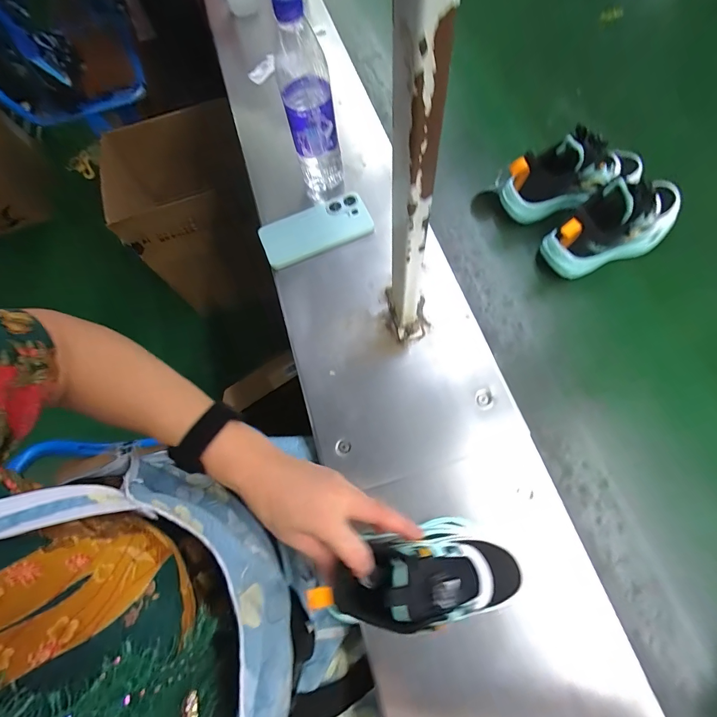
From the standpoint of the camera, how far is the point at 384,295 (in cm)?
49.2

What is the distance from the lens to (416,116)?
208mm

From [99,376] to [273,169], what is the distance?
0.666 metres

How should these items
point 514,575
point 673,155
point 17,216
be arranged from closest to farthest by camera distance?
point 514,575 → point 673,155 → point 17,216

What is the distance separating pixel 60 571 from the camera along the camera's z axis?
153mm

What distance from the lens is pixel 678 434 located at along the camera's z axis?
2.315 feet

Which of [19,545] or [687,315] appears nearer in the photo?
[19,545]

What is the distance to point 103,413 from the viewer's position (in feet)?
0.991

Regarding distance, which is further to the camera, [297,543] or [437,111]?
[297,543]

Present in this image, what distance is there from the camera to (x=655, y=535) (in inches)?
27.15

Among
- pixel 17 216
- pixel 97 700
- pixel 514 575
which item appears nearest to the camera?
pixel 97 700

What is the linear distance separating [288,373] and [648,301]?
78.9 cm

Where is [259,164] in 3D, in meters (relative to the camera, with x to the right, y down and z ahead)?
(-0.214, -0.418, 0.784)

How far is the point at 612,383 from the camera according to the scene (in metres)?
0.773

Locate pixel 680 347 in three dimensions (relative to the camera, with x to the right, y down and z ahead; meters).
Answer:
(0.621, -0.022, 0.703)

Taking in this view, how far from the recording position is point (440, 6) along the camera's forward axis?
16.3 cm

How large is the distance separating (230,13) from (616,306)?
100.8cm

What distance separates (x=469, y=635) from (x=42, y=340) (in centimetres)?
67.4

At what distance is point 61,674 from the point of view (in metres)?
0.139

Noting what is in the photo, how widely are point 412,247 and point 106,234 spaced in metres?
1.748

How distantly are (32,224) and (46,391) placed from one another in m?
1.676

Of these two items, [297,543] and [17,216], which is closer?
[297,543]

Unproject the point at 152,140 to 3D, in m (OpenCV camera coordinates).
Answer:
(-0.609, -0.644, 1.078)
